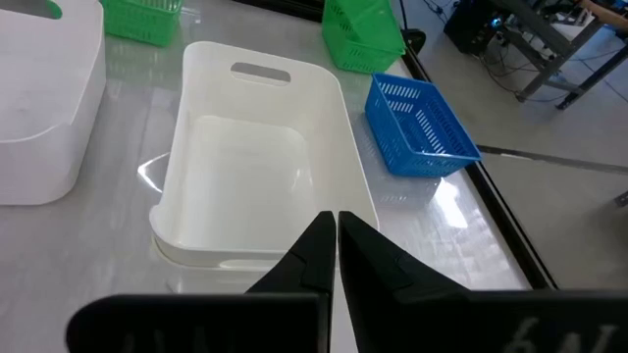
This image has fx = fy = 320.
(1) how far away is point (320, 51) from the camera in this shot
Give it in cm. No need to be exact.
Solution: 56 centimeters
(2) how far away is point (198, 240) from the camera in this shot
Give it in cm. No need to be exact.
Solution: 27 centimeters
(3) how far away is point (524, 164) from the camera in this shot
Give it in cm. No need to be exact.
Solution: 236 centimeters
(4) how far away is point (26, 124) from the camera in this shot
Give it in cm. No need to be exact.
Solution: 29 centimeters
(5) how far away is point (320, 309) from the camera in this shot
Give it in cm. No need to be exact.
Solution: 4 centimeters
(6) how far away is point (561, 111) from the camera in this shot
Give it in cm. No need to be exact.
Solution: 326 centimeters
